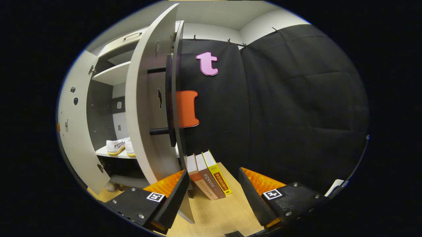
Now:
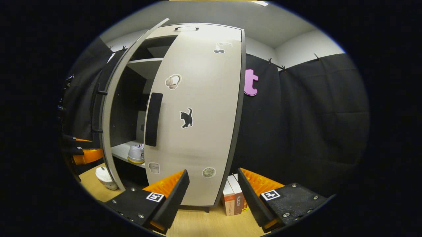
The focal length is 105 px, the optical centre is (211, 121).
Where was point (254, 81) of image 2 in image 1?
[213, 61]
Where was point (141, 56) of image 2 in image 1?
[103, 68]
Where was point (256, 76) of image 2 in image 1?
[215, 57]
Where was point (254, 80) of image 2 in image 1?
[212, 61]
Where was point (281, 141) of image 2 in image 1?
[255, 114]
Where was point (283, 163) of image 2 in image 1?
[264, 136]
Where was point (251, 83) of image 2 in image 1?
[209, 64]
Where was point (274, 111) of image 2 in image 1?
[239, 86]
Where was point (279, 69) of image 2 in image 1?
[240, 47]
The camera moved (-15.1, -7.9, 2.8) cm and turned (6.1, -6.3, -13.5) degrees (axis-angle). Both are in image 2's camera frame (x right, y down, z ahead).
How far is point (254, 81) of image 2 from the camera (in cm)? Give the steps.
Match in image 1: (213, 61)
Lens distortion: too large to triangulate
Depth ≈ 84.4 cm
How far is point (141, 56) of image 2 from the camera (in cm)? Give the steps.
Match in image 1: (103, 68)
Lens distortion: too large to triangulate
Depth ≈ 36.3 cm
